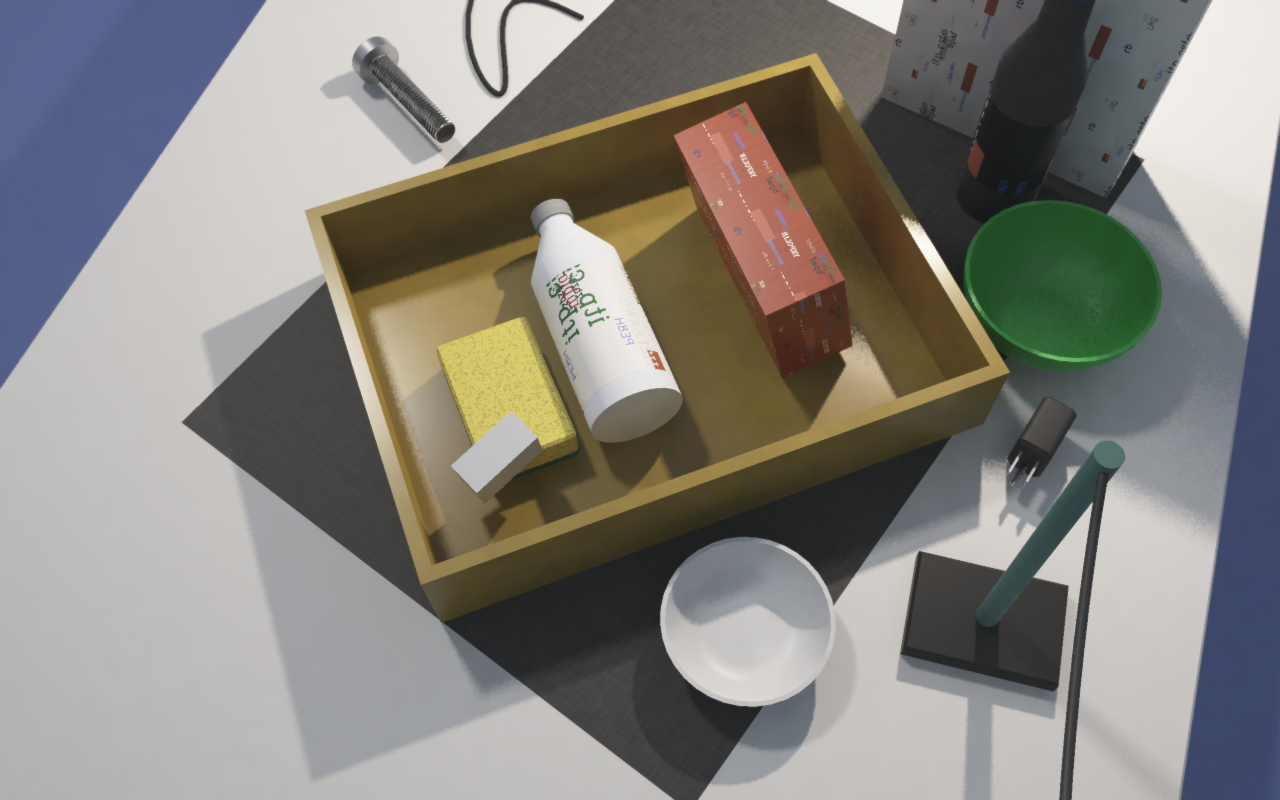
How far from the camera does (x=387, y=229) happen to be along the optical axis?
899 mm

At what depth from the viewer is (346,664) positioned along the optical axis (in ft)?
2.57

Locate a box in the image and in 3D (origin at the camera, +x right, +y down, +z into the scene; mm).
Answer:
(766, 240), at (84, -106, 807)

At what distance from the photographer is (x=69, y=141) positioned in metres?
1.91

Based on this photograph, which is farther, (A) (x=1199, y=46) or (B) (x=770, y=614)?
(A) (x=1199, y=46)

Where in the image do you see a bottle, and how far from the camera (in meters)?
[600, 330], 0.818 meters

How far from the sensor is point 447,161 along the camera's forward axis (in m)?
0.98

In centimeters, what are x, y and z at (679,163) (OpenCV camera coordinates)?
(3.1, -18.8, 96.1)

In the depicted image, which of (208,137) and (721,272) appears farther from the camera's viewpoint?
(208,137)

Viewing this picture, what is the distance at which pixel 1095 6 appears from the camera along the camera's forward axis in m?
0.82

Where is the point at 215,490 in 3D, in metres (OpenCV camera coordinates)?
(-0.296, 0.063, 0.844)

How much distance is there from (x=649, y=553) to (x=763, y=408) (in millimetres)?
135

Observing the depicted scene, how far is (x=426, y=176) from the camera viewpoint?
0.88 m

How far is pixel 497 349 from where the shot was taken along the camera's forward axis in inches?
33.56

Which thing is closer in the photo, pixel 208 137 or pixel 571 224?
pixel 571 224

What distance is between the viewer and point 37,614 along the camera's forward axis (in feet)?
2.64

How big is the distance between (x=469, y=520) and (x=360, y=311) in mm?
193

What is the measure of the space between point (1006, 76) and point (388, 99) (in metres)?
0.50

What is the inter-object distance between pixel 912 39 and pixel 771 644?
0.48 meters
